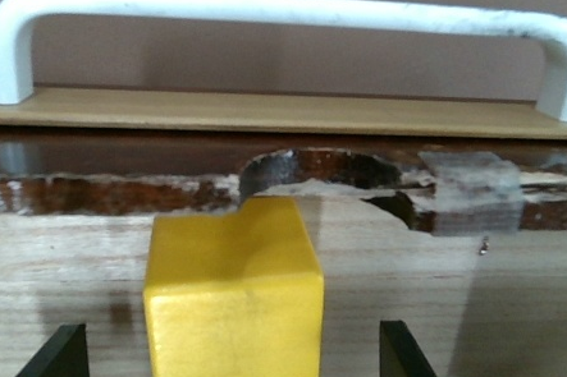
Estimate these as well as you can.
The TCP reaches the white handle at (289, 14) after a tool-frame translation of 0.016 m right, 0.098 m up and 0.028 m back.
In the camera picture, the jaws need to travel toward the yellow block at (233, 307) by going up.
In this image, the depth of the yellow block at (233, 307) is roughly 0.134 m.
